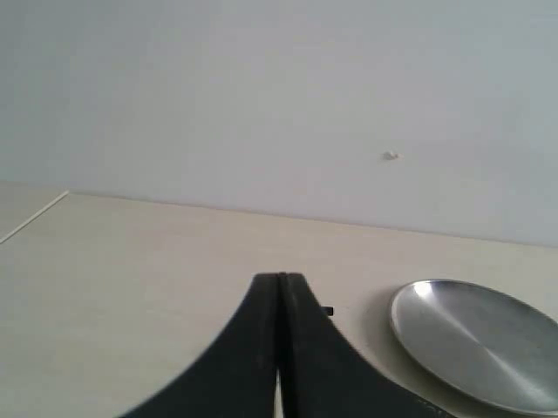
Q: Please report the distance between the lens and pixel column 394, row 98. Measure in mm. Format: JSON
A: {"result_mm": 617}
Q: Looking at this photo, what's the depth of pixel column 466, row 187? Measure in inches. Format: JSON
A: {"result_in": 26.3}
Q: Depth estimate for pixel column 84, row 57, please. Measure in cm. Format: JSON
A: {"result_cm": 62.1}
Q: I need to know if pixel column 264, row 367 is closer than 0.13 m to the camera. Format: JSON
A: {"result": true}
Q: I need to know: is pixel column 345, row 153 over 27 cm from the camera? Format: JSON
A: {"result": true}
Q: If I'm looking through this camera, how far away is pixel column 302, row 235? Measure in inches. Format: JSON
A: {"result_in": 25.8}
